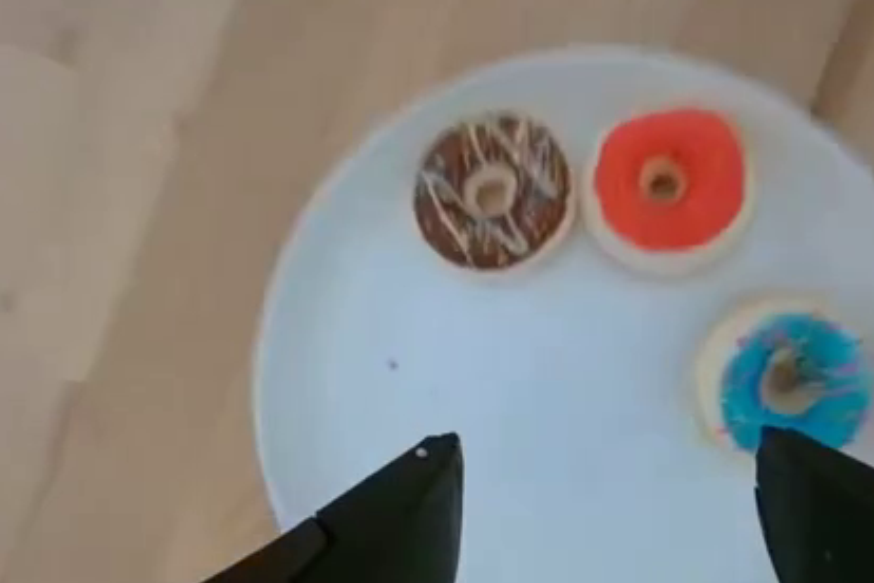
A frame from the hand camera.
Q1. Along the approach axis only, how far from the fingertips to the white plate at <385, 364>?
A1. Still 10.2cm.

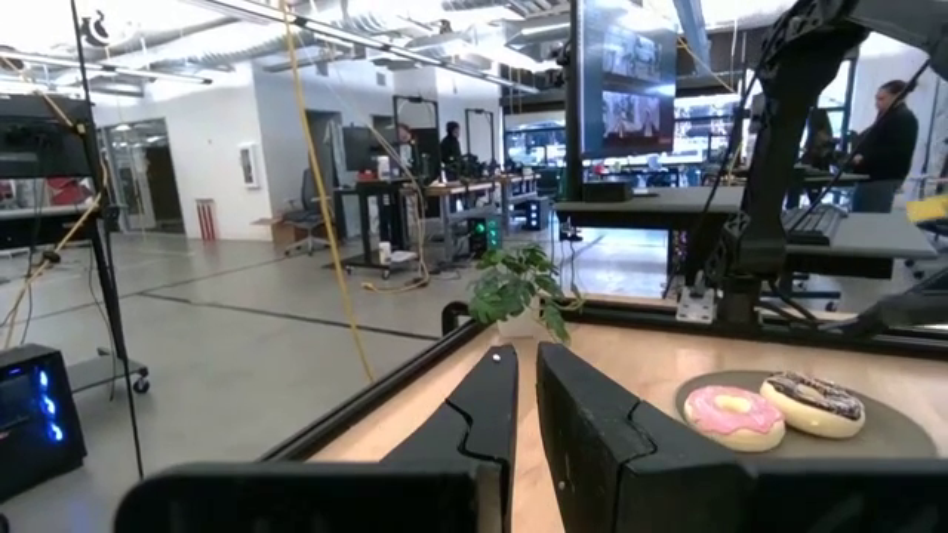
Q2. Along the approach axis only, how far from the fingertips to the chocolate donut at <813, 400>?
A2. Still 26.5cm.

